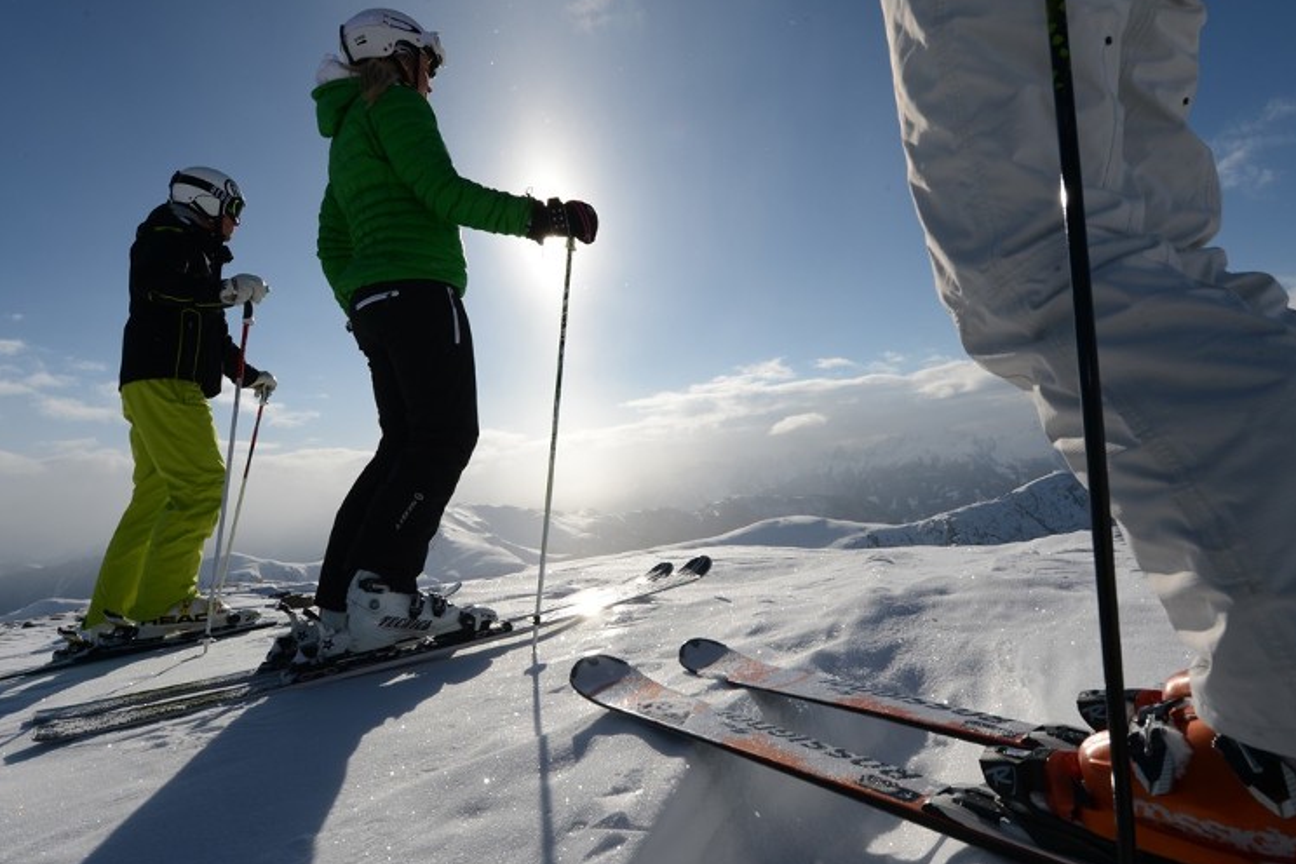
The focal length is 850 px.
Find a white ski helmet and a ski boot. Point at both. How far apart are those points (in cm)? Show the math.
White ski helmet: pixel (387, 37), depth ≈ 228.0 cm
Ski boot: pixel (405, 615), depth ≈ 216.7 cm
Gap across the image ≈ 152.8 cm
Depth gap = 228.0 - 216.7 = 11.3 cm
Distance = √(gap across the image² + depth gap²) = √(152.8² + 11.3²) = 153.2 cm
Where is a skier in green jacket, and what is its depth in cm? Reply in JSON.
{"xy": [405, 323], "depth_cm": 215.3}
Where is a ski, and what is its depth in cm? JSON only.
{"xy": [344, 666], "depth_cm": 205.8}
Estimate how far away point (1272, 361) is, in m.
0.967
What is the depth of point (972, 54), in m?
1.124
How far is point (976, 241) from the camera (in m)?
1.117
